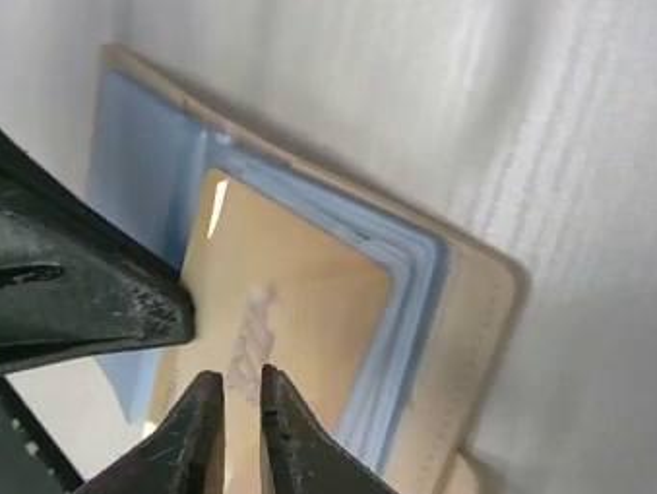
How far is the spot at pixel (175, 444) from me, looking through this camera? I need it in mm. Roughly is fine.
100 millimeters
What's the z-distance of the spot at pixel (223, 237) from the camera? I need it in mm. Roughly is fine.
183 millimeters
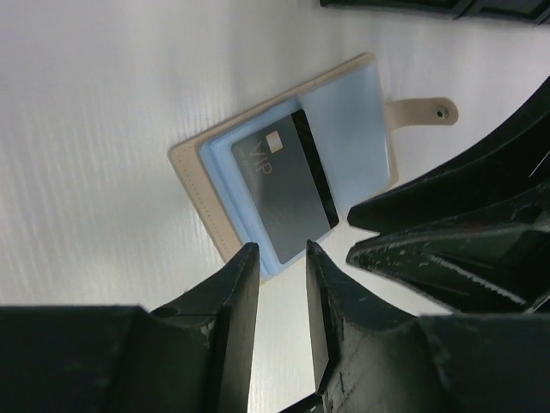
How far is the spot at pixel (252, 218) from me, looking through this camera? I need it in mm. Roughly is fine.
205 millimeters
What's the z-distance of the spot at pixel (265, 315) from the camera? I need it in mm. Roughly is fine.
232 millimeters
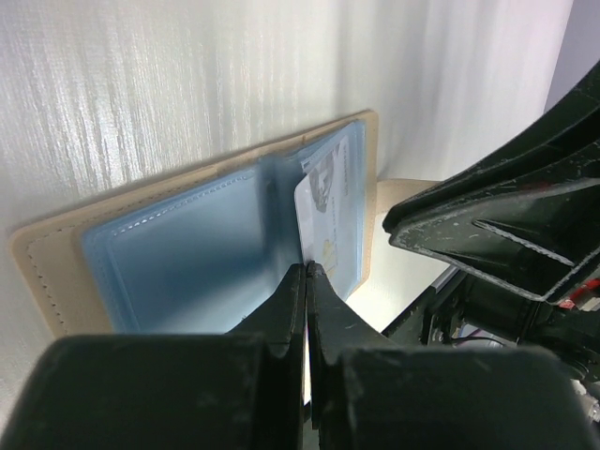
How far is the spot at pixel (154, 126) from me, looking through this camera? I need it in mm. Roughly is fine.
101 millimeters
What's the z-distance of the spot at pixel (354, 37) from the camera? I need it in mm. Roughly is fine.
156 millimeters
